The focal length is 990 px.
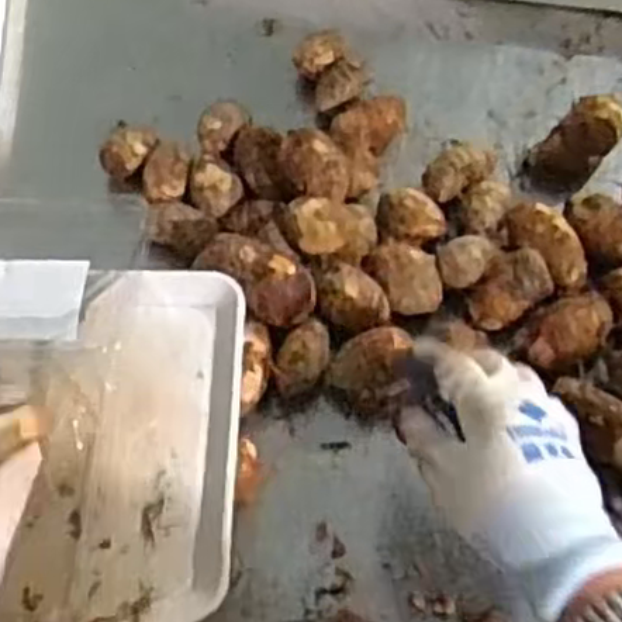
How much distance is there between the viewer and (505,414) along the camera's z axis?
0.509 m

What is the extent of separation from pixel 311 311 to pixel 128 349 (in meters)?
0.167

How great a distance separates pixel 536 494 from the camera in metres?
0.490

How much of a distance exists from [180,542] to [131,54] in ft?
1.664

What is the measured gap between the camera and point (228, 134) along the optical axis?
2.556ft

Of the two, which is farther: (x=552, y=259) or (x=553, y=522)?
(x=552, y=259)

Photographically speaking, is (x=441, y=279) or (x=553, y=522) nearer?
(x=553, y=522)

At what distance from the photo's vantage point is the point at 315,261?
0.693 meters

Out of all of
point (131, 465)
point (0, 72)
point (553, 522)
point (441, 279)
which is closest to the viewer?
point (553, 522)

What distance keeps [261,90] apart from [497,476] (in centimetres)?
46.1

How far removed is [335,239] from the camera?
67.7 cm

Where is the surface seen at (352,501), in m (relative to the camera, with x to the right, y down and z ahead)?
(0.025, 0.121, 0.653)

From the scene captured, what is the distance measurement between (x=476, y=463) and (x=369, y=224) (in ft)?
0.821

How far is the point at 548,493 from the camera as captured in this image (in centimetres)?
49.0

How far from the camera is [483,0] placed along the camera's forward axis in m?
0.881

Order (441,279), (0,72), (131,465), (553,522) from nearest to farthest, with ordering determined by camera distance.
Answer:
1. (553,522)
2. (131,465)
3. (441,279)
4. (0,72)

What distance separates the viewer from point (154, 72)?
33.88 inches

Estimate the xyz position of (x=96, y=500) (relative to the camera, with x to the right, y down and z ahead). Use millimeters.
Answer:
(-114, 99, 525)

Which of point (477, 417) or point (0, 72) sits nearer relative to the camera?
point (477, 417)

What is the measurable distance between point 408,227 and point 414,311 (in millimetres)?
62

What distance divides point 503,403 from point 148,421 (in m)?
0.189

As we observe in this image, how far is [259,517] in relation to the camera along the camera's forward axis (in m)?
0.646

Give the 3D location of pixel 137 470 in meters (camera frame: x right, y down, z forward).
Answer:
(-0.093, 0.085, 0.532)
